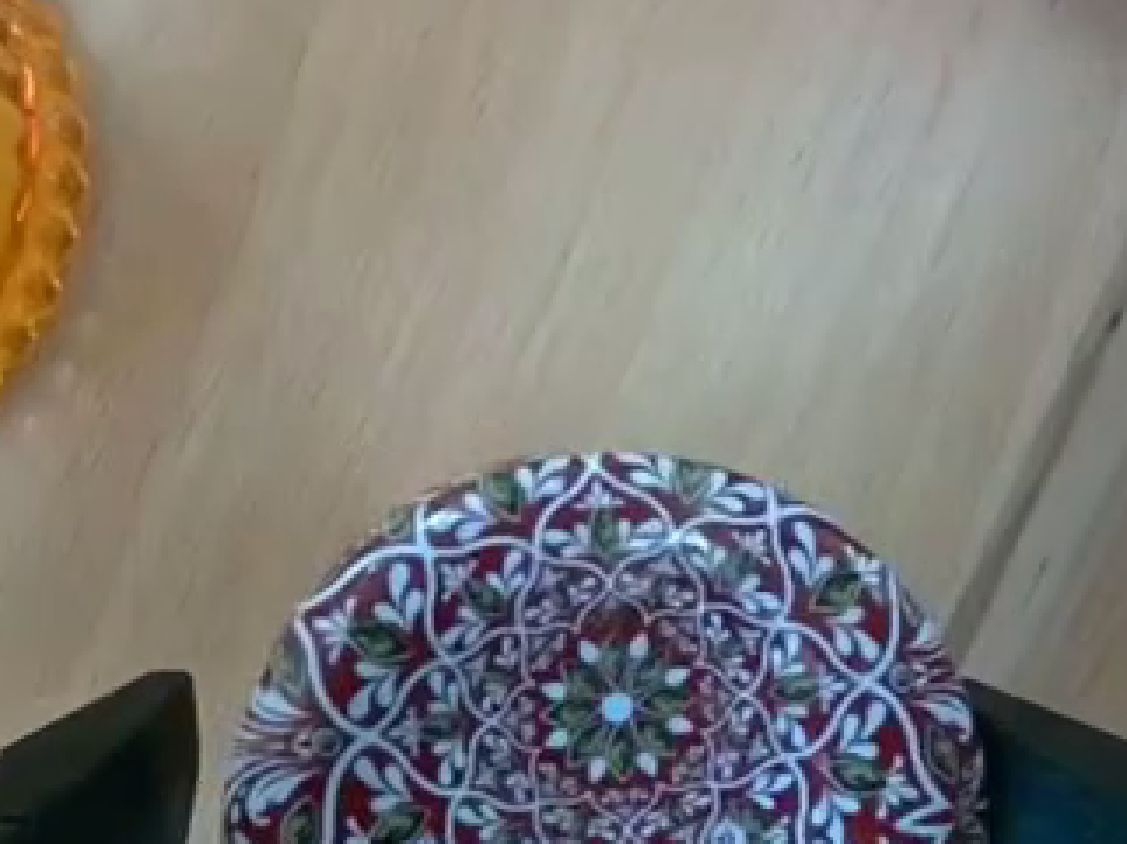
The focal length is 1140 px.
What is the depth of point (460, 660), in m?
0.086
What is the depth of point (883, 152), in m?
0.127
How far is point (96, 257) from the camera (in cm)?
10.7
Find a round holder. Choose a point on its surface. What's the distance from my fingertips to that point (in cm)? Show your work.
Where the fingertips would meet: at (563, 754), depth ~ 11.0 cm
Round holder: at (610, 838), depth ~ 8.7 cm
Ahead = object depth - fingertip depth = 8.7 - 11.0 = -2.3 cm
Right of the fingertips ~ 0.2 cm
Down from the fingertips ~ 0.3 cm
Total distance = sqrt(ahead**2 + right**2 + down**2) = sqrt((-2.3)**2 + 0.2**2 + 0.3**2) = 2.3 cm
